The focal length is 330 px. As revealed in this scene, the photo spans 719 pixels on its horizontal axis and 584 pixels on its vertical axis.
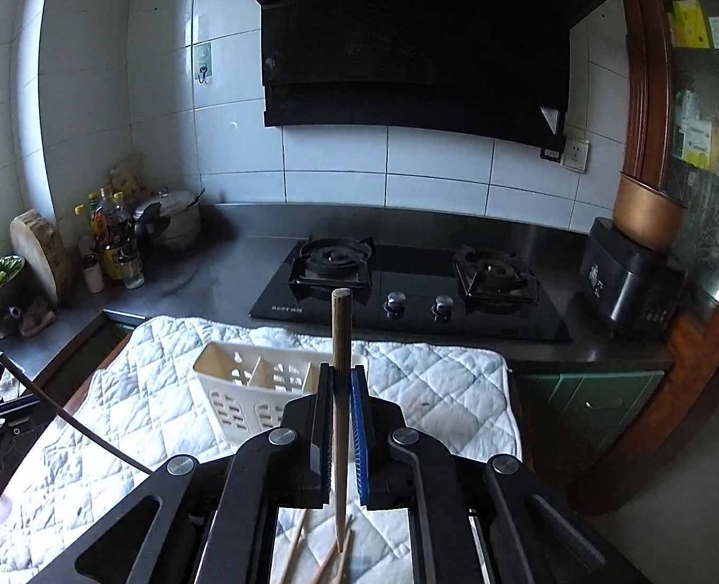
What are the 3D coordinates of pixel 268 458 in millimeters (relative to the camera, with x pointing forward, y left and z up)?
(68, 21, -40)

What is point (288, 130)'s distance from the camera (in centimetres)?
93.6

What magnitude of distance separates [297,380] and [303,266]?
0.480 meters

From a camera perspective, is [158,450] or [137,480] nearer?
[137,480]

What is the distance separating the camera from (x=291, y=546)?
280 mm

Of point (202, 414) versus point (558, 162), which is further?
point (558, 162)

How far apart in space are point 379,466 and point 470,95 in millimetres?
964

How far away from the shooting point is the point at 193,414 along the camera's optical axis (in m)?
0.434

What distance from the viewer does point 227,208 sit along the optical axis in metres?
1.065

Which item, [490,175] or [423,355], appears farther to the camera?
[490,175]

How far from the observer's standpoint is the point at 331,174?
39.37 inches

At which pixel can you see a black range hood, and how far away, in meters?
(412,40), 0.673 meters

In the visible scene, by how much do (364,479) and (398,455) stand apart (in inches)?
0.44

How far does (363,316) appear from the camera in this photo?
0.719m

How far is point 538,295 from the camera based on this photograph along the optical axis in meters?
0.776

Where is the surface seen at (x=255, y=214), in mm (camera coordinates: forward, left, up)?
(1070, 359, 270)

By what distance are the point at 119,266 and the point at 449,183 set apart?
3.431ft

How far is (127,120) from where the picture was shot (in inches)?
35.87
